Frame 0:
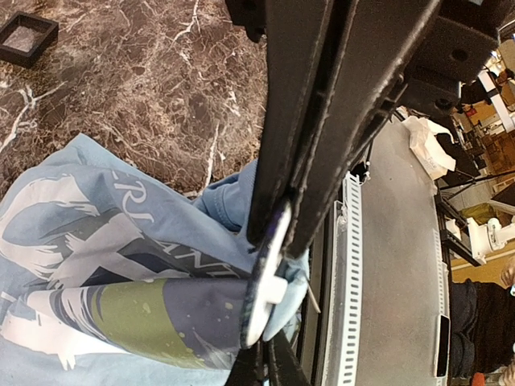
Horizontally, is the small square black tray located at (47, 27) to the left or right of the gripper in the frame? left
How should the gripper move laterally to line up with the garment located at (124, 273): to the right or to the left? left
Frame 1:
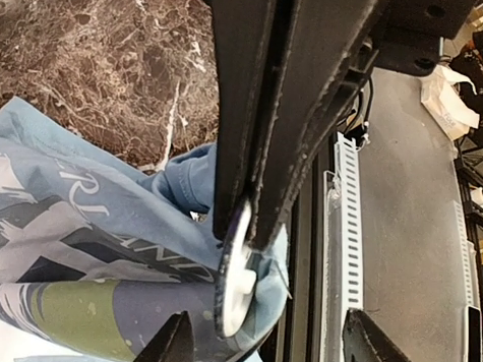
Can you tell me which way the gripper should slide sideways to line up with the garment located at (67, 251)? left
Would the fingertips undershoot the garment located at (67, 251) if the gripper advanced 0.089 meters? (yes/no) no
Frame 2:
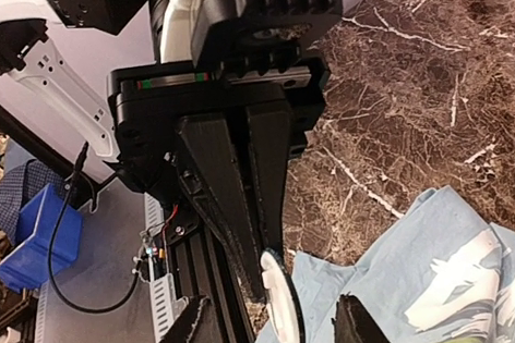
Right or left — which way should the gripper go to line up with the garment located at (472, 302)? right
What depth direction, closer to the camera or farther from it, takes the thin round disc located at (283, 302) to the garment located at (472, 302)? farther
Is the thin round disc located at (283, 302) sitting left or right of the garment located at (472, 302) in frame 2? left
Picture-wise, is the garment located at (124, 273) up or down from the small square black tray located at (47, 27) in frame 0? down
